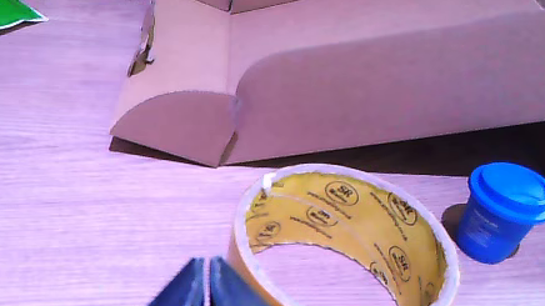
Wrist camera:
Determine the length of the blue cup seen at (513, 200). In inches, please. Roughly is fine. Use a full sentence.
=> The overall length of the blue cup seen at (513, 200) works out to 2 inches.
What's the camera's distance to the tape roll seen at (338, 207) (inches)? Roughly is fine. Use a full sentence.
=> Along the camera's viewing axis, the tape roll seen at (338, 207) is 10 inches out.
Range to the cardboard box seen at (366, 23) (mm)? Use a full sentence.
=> Measured from the camera, the cardboard box seen at (366, 23) is 400 millimeters away.
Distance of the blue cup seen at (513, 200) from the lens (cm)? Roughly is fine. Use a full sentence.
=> In camera coordinates, the blue cup seen at (513, 200) has a depth of 25 centimeters.
